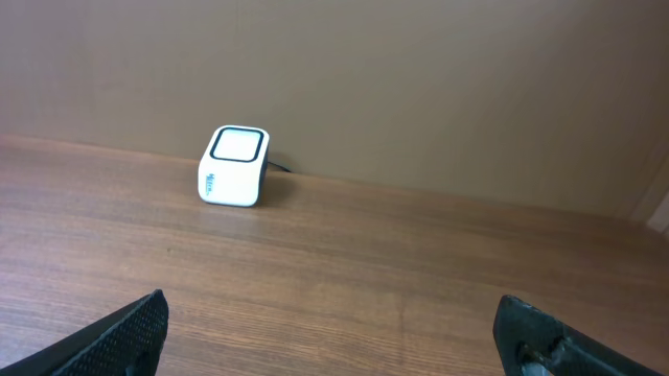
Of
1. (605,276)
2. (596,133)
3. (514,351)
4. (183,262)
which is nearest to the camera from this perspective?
(514,351)

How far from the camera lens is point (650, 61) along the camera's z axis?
50.9cm

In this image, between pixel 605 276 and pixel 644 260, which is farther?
pixel 644 260

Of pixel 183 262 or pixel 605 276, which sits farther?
pixel 605 276

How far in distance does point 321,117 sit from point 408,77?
0.158 metres

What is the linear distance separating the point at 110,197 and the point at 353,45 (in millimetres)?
433

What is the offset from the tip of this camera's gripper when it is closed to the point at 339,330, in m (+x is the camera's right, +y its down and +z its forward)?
(0.008, 0.101, 0.225)

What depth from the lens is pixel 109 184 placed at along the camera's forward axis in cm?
52.1

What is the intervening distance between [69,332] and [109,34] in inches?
19.45

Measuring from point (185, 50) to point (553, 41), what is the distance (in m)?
0.584

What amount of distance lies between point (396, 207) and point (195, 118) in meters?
0.390

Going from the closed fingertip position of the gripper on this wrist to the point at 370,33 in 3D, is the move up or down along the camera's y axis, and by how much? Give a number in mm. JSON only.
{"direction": "up", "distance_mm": 275}

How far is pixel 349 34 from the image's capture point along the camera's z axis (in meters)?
0.531

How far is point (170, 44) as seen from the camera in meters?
0.561

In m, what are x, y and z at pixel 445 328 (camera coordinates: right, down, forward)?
(0.115, 0.141, 0.337)

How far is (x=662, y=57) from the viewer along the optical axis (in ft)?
1.662

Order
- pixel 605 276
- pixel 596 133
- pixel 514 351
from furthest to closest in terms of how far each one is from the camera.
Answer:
pixel 596 133 → pixel 605 276 → pixel 514 351

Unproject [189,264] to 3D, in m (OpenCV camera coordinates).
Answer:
(-0.159, 0.087, 0.380)

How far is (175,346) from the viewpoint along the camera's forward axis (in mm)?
285

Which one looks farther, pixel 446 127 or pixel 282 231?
pixel 446 127

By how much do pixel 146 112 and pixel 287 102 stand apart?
0.264 metres

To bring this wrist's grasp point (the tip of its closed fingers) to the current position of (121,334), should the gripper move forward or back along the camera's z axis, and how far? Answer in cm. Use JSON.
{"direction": "back", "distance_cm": 2.0}

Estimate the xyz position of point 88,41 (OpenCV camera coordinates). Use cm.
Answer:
(-41.3, -24.9, 57.1)

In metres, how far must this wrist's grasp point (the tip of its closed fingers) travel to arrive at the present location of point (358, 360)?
0.231

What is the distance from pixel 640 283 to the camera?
0.443 meters

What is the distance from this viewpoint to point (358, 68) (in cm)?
55.1

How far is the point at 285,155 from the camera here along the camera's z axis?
2.059 feet
